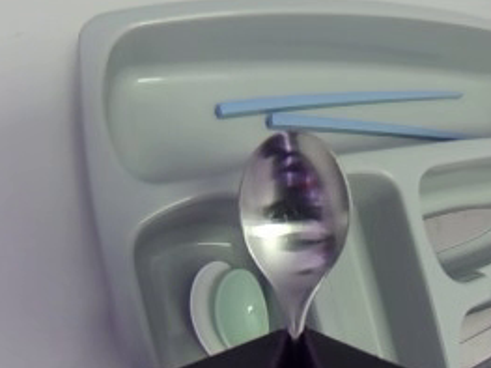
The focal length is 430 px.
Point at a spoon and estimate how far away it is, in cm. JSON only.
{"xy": [294, 195], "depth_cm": 9.9}
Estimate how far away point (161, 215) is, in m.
0.140
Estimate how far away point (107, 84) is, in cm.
15.4
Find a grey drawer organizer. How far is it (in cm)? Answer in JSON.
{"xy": [182, 55], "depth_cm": 18.1}
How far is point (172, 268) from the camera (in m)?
0.163
